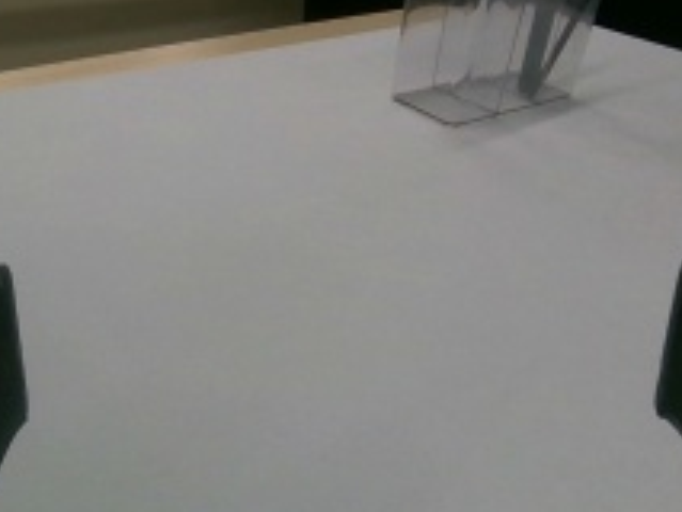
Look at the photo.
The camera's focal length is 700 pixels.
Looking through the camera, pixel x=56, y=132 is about 37.3 cm away.
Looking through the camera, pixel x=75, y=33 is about 152.7 cm away.
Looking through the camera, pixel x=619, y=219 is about 36.0 cm away.
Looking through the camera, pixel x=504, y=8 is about 41.1 cm away.
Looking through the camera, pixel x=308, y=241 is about 31.0 cm away.
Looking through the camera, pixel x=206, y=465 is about 20.3 cm away.
